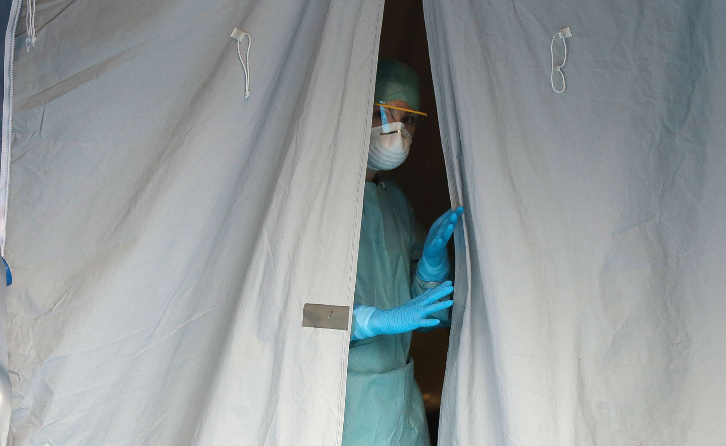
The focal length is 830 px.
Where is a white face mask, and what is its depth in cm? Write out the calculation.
Position in the image: (388, 146)
Edges: (375, 170), (401, 123)
Size in pixels = sqrt((401 - 375)^2 + (170 - 123)^2) = 54 px
True size: about 13.5 cm
Distance from the camera = focal length * true size / size in pixels = 830 * 13.5 / 54 = 207.5 cm
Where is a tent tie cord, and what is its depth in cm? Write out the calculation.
Position in the image: (244, 64)
Edges: (239, 29), (249, 96)
Size in pixels = sqrt((249 - 239)^2 + (96 - 29)^2) = 68 px
True size: about 14.8 cm
Distance from the camera = focal length * true size / size in pixels = 830 * 14.8 / 68 = 180.6 cm
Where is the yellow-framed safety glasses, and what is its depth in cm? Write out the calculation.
Position in the image: (401, 109)
Edges: (373, 103), (427, 114)
Size in pixels = sqrt((427 - 373)^2 + (114 - 103)^2) = 55 px
True size: about 13.8 cm
Distance from the camera = focal length * true size / size in pixels = 830 * 13.8 / 55 = 208.3 cm
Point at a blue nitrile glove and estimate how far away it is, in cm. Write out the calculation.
Position in the image: (401, 315)
Edges: (351, 331), (452, 300)
Size in pixels = sqrt((452 - 351)^2 + (331 - 300)^2) = 106 px
True size: about 24.1 cm
Distance from the camera = focal length * true size / size in pixels = 830 * 24.1 / 106 = 188.7 cm
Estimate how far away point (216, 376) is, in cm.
179.3
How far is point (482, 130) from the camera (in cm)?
181.9
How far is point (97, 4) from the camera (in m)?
1.79
